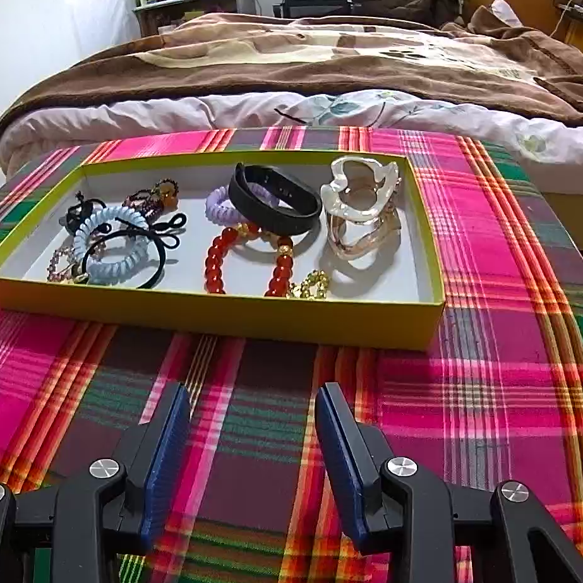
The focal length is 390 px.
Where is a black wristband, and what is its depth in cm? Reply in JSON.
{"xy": [302, 198], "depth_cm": 25.7}
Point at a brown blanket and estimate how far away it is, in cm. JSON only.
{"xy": [366, 45], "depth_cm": 103.6}
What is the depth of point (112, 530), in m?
0.064
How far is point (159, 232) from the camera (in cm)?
26.8
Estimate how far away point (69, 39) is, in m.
1.553
